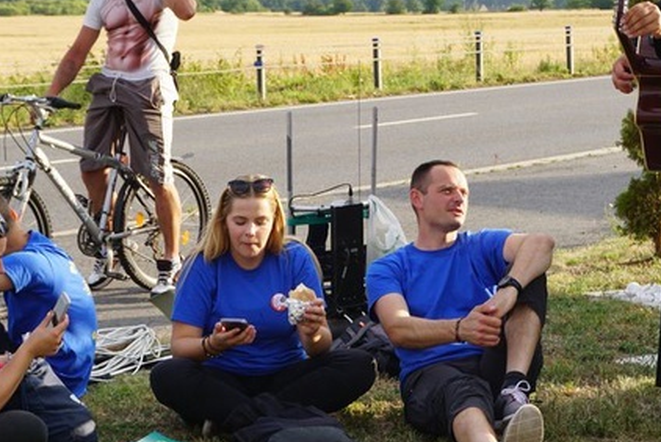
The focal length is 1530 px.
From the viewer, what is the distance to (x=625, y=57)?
5752 millimetres

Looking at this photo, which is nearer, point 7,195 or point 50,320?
point 50,320

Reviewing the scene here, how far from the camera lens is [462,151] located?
16058 millimetres

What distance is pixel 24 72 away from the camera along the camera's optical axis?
1456 inches

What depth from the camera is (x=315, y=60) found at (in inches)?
1287

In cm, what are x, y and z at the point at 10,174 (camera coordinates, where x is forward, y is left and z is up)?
(836, 175, 25)

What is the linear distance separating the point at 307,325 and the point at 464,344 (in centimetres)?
62

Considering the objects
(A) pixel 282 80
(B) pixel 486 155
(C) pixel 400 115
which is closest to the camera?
(B) pixel 486 155

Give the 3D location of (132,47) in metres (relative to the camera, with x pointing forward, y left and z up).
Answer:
(8.72, 1.13, 0.99)

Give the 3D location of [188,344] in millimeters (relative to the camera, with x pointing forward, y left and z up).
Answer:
(6067, 561, -486)

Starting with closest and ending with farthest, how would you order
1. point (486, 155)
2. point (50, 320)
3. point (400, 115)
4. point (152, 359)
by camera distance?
point (50, 320) < point (152, 359) < point (486, 155) < point (400, 115)

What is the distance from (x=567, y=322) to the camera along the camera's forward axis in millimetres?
7877

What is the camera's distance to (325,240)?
7529mm

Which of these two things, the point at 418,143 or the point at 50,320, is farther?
the point at 418,143

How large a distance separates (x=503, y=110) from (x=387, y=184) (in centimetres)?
725

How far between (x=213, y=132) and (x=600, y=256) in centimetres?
914

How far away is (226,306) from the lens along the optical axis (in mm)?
6124

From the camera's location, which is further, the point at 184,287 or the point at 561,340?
the point at 561,340

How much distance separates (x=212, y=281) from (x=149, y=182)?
2.73 meters

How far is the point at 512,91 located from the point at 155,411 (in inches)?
722

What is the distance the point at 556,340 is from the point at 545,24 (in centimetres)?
6877

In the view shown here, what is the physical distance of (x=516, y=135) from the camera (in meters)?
17.4

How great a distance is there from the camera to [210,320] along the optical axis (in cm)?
616
